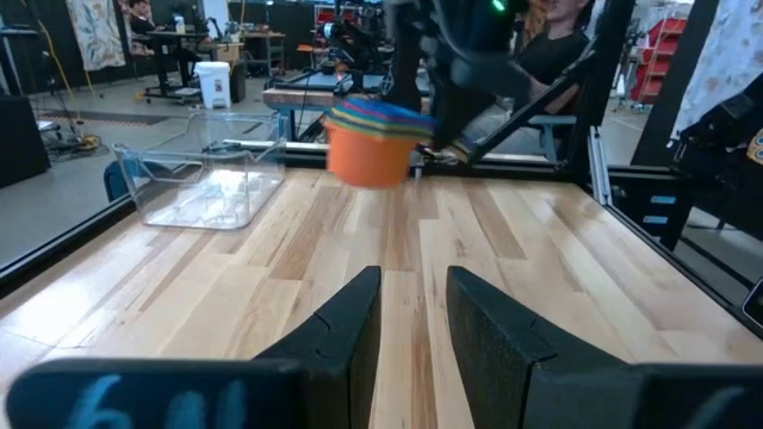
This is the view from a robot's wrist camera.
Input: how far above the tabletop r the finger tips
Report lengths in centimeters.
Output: ~18.3 cm
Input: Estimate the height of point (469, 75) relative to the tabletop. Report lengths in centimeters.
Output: ~22.1 cm
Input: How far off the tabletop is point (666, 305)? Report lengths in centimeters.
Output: ~0.0 cm
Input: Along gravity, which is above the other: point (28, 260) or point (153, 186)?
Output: point (153, 186)
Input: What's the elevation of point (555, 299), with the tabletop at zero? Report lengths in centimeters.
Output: ~0.0 cm
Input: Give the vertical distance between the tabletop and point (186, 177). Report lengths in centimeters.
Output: ~7.0 cm
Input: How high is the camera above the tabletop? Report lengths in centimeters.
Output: ~24.7 cm
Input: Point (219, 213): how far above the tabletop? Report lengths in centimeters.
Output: ~2.1 cm
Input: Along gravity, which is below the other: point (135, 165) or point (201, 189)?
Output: point (201, 189)
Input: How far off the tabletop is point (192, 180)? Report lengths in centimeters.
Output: ~6.6 cm
